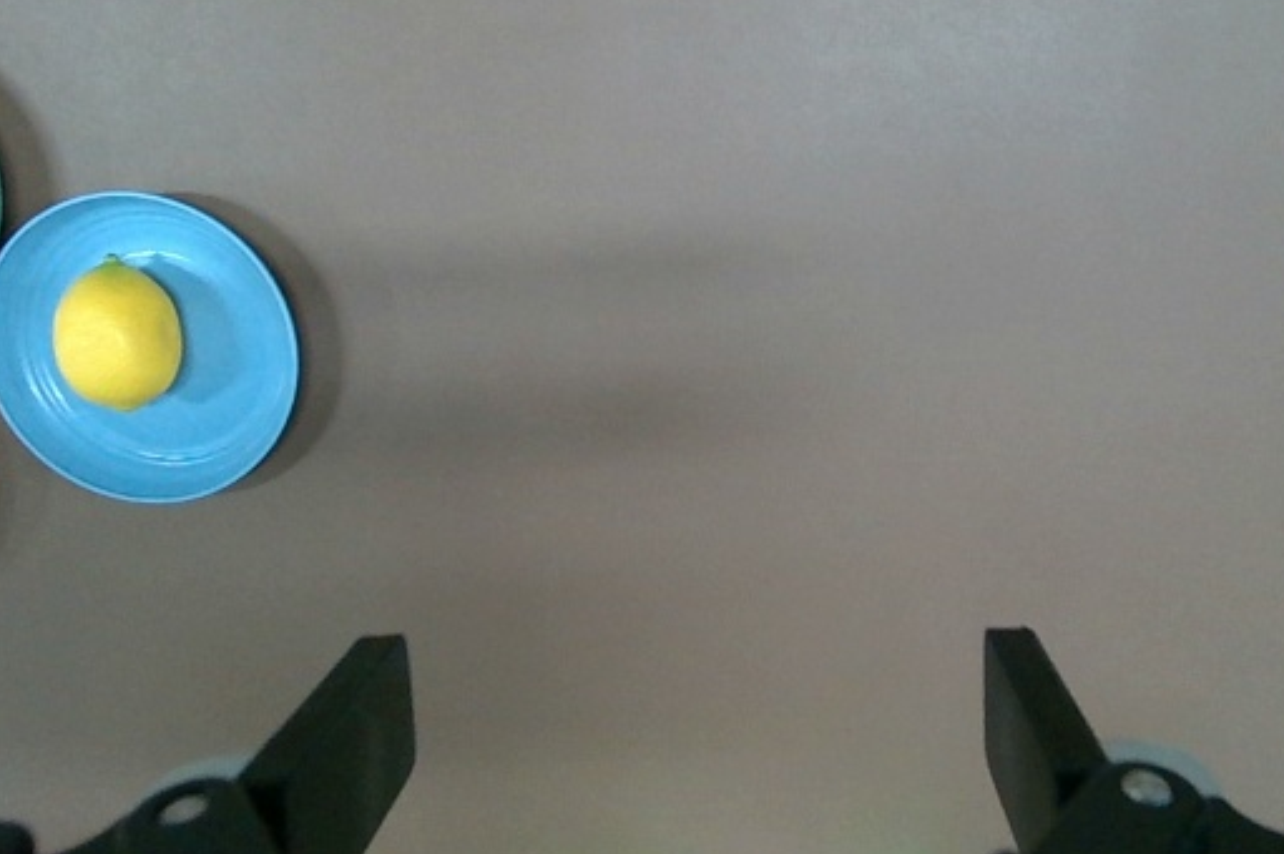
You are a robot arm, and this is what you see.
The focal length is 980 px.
Planning a pinch grasp on the lemon: how wide is it, in millimeters? Digits only.
77
Work out how far the blue plate at [192, 443] is from the camera's viewpoint. In millimeters, please. Digits only.
621
Give me the range from the camera to the lemon. In millimeters, please. Digits only.
561
